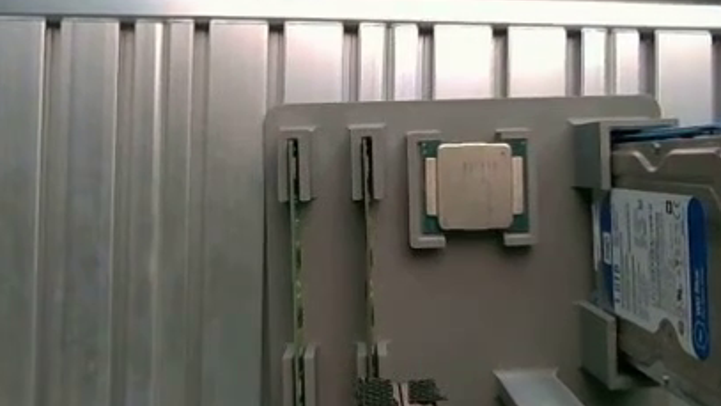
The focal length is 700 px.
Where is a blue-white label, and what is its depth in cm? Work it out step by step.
Pixel: (651, 231)
Edge pixels: (651, 193), (654, 331)
Apparent size = √((654 - 651)² + (331 - 193)²) = 138 px
Actual size ≈ 5.8 cm
Distance = focal length · actual size / apparent size = 700 · 5.8 / 138 = 29.4 cm
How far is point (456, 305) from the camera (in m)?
0.36
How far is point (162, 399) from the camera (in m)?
0.36
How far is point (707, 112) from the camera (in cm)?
37.6
